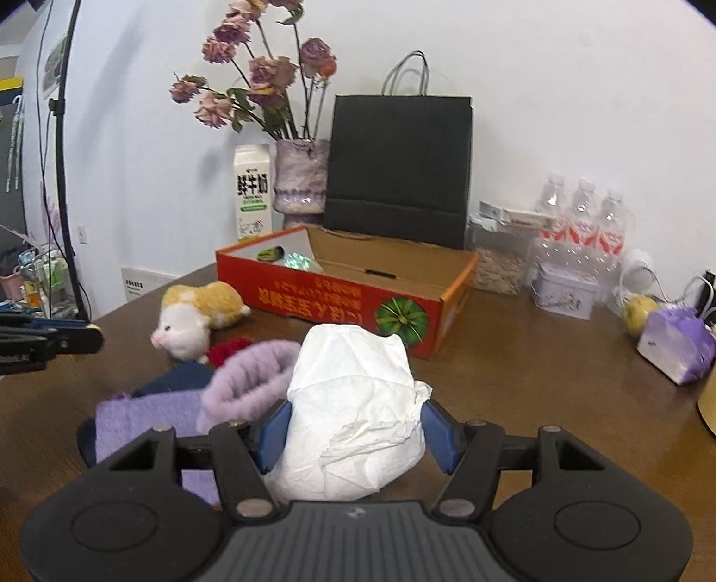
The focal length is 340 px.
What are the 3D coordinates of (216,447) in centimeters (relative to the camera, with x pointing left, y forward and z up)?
(3.6, 7.6, -3.9)

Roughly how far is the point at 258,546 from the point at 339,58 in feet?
2.616

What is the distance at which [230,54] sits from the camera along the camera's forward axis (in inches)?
20.88

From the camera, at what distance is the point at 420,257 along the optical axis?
1.822 feet

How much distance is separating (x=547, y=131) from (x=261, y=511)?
2.274ft

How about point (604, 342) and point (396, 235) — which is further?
point (396, 235)

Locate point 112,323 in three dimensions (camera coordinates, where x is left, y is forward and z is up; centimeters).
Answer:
(35.2, 40.2, -3.7)

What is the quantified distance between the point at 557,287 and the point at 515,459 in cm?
48.9

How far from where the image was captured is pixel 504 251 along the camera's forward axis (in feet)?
1.755

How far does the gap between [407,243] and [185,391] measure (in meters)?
0.418

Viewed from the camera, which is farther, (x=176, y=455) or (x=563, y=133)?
(x=563, y=133)

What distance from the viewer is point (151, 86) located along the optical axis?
0.818m

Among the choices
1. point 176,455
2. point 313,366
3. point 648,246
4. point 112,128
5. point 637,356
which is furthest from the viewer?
point 112,128

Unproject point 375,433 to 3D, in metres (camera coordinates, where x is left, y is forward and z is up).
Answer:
(-0.007, 0.126, -0.055)

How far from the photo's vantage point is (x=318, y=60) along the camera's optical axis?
18.34 inches

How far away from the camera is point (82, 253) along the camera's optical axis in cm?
126.2

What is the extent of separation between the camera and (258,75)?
476 mm

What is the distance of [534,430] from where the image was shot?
25.3cm

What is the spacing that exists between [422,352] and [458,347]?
5.8cm

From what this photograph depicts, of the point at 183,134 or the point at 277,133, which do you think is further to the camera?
the point at 183,134

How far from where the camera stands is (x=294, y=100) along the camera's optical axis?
65.3 centimetres

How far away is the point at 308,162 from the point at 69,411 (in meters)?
0.543

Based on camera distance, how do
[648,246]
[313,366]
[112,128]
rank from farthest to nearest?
[112,128] > [648,246] > [313,366]
